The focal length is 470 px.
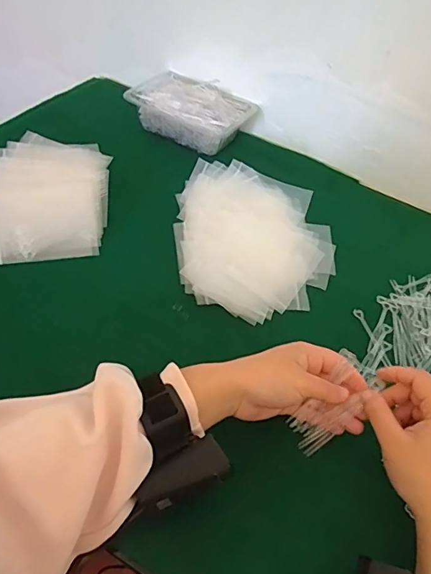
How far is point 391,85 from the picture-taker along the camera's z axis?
64.8 centimetres

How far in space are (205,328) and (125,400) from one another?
183mm

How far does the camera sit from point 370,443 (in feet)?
1.333

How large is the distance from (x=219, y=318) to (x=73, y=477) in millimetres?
241

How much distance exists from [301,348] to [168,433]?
143 mm

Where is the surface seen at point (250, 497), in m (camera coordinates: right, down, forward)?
(0.030, 0.184, 0.406)

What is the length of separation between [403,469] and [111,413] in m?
0.226

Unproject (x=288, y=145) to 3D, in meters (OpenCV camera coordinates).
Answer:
(0.116, -0.224, 0.763)

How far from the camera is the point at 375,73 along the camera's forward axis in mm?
651

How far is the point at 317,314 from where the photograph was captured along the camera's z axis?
54.0 cm

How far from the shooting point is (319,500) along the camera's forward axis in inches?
15.68

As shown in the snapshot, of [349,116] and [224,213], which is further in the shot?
[349,116]

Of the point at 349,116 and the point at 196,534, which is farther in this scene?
the point at 349,116

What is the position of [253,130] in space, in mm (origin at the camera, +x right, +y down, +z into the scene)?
(60, -248, 766)

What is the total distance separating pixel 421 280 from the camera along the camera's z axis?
59.8cm

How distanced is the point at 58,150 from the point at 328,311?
1.330ft

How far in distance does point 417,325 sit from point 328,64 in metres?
0.385

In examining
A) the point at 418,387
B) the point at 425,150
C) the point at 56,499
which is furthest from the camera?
the point at 425,150

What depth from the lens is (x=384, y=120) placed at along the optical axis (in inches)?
26.49

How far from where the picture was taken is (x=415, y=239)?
65.5 cm

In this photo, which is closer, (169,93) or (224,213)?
(224,213)

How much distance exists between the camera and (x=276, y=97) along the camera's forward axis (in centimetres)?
73.2

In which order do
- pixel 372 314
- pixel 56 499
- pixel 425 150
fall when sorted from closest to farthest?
1. pixel 56 499
2. pixel 372 314
3. pixel 425 150
